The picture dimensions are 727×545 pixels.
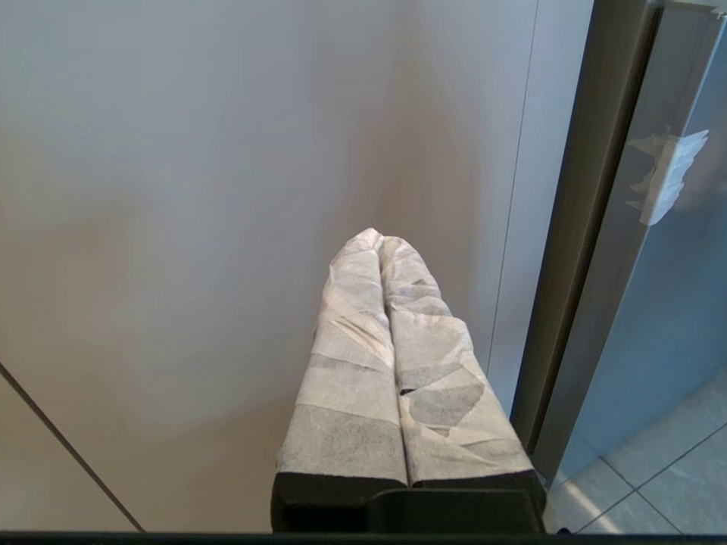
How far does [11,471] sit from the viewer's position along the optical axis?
34.8cm

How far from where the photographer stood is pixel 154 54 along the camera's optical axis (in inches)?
10.31

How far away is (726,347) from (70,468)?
1087 mm

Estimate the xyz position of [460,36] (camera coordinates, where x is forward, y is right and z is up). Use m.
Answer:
(0.369, 0.071, 0.174)

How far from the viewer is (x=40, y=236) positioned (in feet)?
0.91

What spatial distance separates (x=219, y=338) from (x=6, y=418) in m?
0.16

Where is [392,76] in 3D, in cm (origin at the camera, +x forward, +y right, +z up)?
(35.3, 2.0, 14.0)

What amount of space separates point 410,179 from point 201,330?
211 mm

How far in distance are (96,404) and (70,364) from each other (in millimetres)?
46

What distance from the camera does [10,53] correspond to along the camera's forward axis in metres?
0.23

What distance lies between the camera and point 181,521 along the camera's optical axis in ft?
1.59

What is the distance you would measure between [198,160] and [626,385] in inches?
28.24

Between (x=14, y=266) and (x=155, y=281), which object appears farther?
(x=155, y=281)

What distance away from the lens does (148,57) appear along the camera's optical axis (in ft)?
0.86

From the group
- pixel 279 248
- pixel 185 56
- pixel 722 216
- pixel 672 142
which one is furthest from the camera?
pixel 722 216

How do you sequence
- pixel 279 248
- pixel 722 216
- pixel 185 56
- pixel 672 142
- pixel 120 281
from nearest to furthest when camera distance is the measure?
pixel 185 56
pixel 120 281
pixel 279 248
pixel 672 142
pixel 722 216

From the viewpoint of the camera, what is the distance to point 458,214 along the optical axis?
477 mm

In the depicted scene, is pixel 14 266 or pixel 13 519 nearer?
pixel 14 266

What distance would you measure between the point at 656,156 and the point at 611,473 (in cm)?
68.3

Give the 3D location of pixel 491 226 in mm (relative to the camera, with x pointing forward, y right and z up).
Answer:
(519, 131, 47)

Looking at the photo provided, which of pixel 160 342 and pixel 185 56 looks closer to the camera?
pixel 185 56

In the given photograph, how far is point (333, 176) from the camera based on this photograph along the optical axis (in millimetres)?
371

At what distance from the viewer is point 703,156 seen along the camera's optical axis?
0.48 meters
